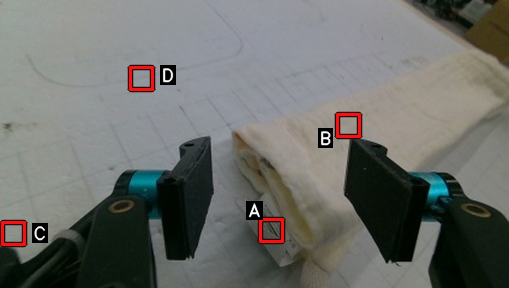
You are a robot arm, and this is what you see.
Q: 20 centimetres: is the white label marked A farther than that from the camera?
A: no
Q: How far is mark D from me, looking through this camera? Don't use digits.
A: sixteen centimetres
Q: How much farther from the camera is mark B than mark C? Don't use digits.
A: six centimetres
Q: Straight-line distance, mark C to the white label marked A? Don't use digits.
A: ten centimetres
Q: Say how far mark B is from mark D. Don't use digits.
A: thirteen centimetres
